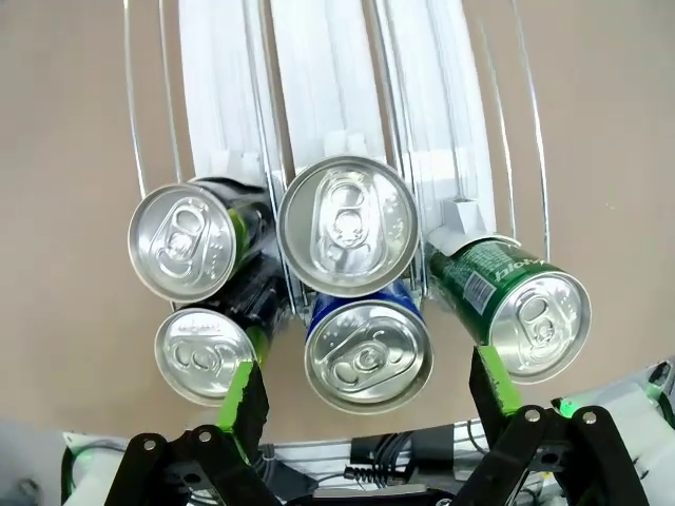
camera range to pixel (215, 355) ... 16.6 cm
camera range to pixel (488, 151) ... 26.3 cm
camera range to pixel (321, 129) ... 25.7 cm
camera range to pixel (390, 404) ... 15.1 cm
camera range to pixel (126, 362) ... 31.2 cm
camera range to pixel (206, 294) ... 15.9 cm
